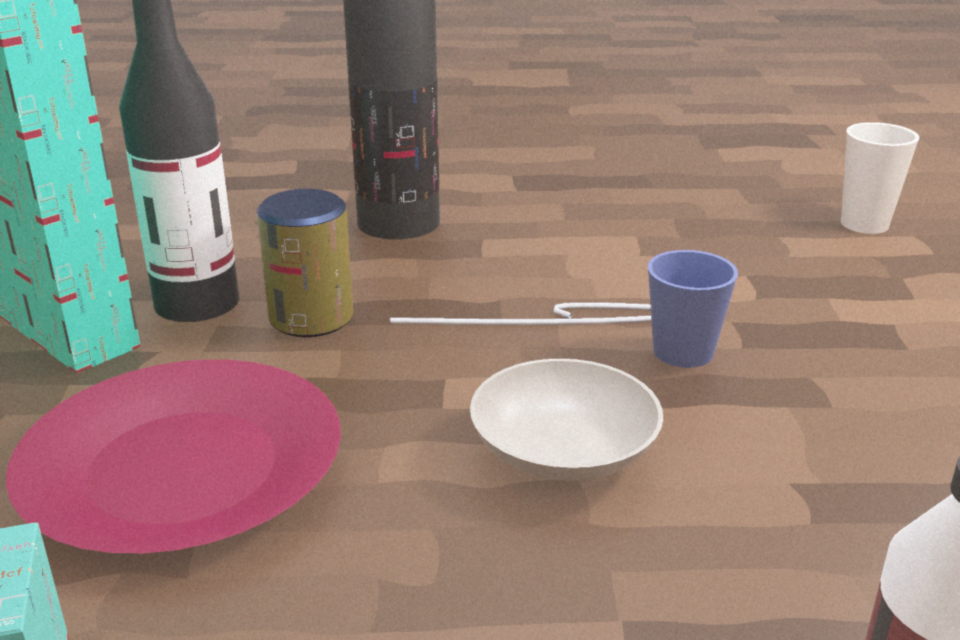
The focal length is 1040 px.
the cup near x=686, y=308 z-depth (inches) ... 31.9
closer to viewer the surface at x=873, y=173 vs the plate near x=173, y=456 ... plate near x=173, y=456
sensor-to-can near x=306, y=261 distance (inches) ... 33.4
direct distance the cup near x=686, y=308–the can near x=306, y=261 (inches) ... 12.1
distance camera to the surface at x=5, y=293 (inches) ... 34.8
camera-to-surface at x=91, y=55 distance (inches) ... 66.1
